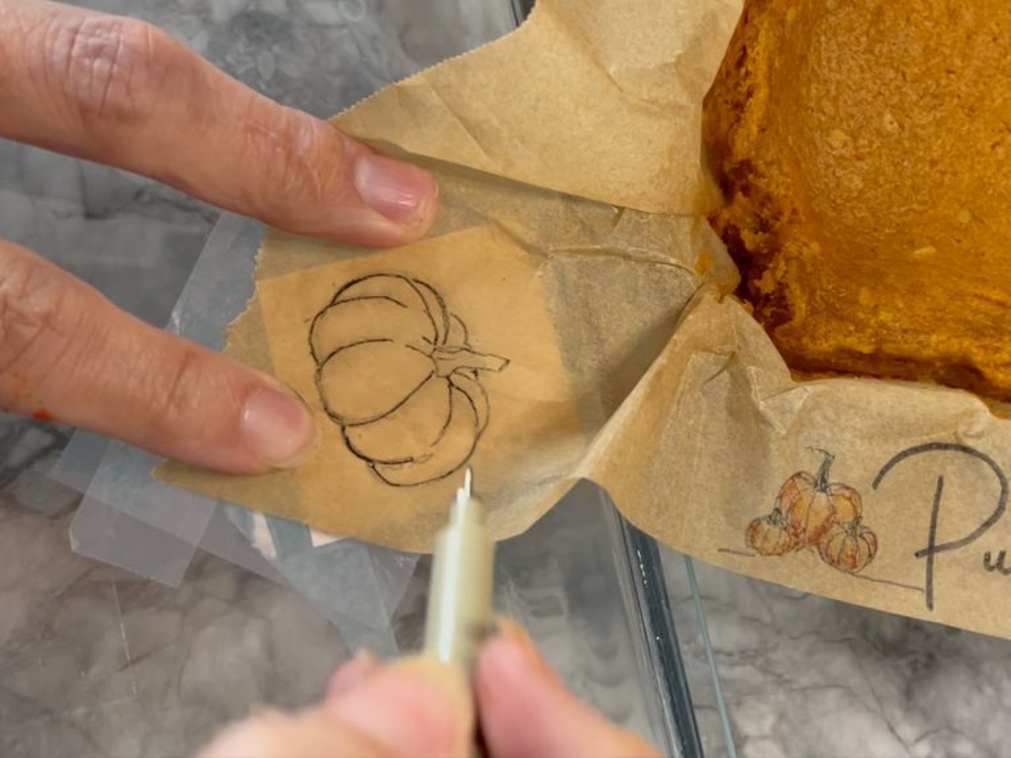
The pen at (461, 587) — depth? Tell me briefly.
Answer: The camera sees the pen at (461, 587) at a depth of 21.1 cm.
